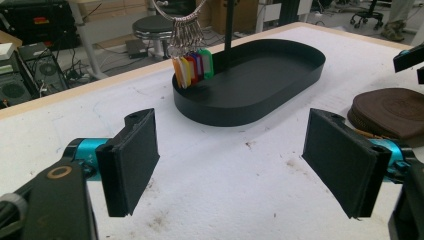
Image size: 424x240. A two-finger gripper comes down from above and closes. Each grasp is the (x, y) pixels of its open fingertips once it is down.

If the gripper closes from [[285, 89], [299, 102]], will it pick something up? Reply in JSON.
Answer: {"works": false, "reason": "off_balance"}

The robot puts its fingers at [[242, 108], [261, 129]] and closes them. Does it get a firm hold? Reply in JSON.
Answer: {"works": true}

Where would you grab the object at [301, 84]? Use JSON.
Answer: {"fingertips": [[263, 97], [283, 117]]}

